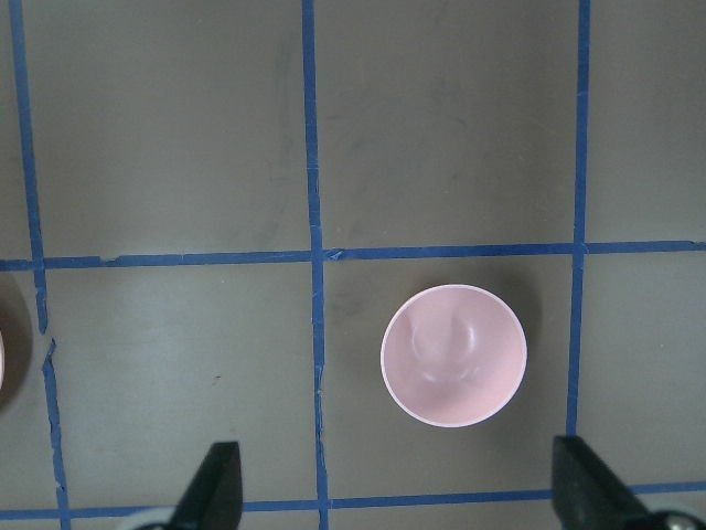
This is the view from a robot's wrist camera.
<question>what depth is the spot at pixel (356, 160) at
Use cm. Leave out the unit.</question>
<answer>44.2</answer>
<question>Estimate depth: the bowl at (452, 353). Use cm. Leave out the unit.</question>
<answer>46.8</answer>
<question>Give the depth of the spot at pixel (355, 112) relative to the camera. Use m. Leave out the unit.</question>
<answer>0.436</answer>
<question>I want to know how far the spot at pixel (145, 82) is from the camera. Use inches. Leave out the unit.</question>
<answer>16.8</answer>
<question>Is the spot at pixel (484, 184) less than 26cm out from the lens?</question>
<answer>no</answer>
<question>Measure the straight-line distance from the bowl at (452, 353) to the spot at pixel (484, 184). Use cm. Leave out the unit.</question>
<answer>15.4</answer>
